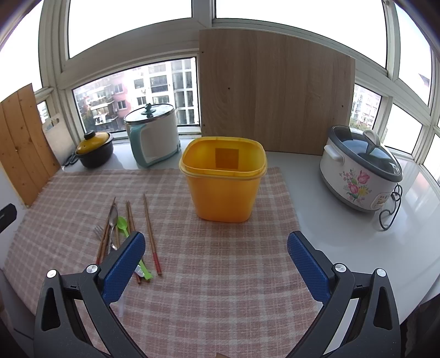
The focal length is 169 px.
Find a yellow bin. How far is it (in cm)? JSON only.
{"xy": [224, 183], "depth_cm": 26.2}
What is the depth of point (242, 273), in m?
0.264
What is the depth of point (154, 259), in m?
0.276
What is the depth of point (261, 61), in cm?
39.9
